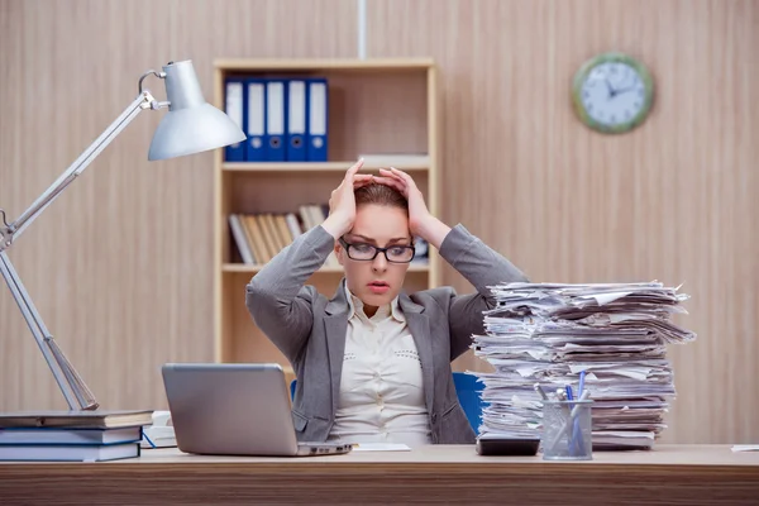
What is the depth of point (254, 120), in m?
6.008
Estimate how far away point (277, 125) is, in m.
6.005
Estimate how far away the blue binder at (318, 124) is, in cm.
600.5
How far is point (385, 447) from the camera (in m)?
3.695
